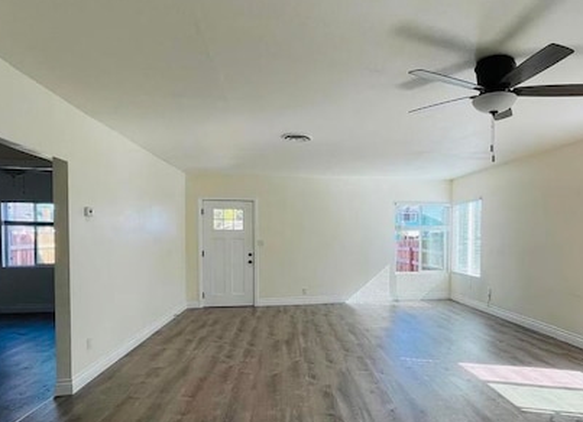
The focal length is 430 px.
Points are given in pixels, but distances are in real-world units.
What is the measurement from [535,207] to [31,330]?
23.0 feet

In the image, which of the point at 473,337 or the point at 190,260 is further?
the point at 190,260

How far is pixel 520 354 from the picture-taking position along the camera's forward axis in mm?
4142

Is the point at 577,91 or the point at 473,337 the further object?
the point at 473,337

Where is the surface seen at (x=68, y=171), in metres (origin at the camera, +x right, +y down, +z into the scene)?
(-1.75, -0.29, 3.86)

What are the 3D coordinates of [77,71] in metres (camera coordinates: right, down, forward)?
(-1.34, -0.88, 3.16)

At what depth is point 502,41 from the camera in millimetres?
2370

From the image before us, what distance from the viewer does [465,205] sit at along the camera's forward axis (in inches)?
296

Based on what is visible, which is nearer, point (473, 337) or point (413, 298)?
point (473, 337)

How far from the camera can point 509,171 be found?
19.7 ft

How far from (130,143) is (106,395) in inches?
109

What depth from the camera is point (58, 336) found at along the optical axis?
3.75 meters

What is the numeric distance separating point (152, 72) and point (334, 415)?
2616 mm

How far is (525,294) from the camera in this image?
17.8 feet

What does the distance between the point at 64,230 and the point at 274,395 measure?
6.98 ft

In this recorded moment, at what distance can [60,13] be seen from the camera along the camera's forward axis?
240 cm

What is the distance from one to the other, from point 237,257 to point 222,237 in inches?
17.5

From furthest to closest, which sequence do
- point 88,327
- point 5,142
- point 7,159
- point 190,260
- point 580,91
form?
point 190,260 > point 7,159 > point 88,327 > point 5,142 > point 580,91

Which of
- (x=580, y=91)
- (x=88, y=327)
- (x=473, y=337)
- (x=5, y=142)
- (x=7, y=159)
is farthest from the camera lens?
(x=7, y=159)

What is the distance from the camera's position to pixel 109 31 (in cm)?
253

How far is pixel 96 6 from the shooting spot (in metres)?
2.30

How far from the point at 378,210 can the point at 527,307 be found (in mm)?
3225

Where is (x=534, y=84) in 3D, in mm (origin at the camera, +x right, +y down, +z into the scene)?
(1749, -908, 2952)
